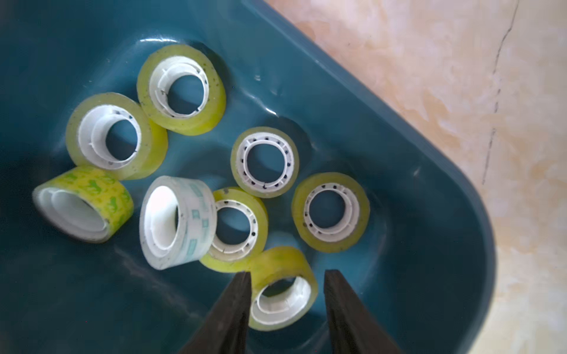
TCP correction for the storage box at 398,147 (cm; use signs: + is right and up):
[+5, +6]
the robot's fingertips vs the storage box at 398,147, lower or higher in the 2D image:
lower
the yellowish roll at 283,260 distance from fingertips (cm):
2
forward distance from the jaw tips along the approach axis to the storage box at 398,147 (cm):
3
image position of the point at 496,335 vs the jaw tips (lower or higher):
lower
